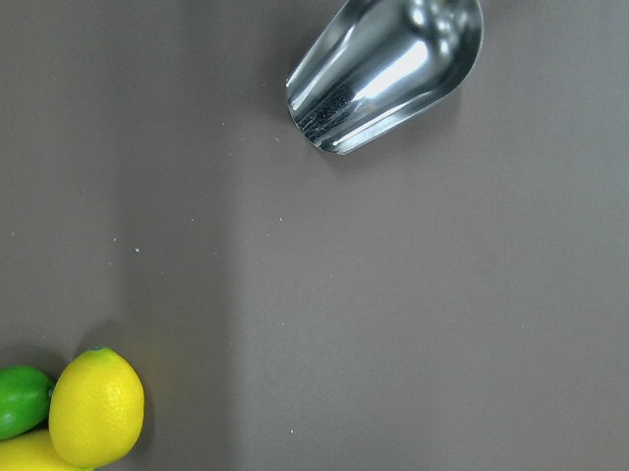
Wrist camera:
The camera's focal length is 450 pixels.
Estimate the camera's range to point column 52, row 445. Use cm.
34.5
What's the distance from my viewpoint to point column 539, row 78? Use cm.
35.9
I need to know if point column 495, row 227 is closer than 61 cm to the camera.
yes
From the camera, how far is point column 505, row 29? Use cm.
35.5
Point column 237, row 310 is how far from the camera? Use cm.
37.8
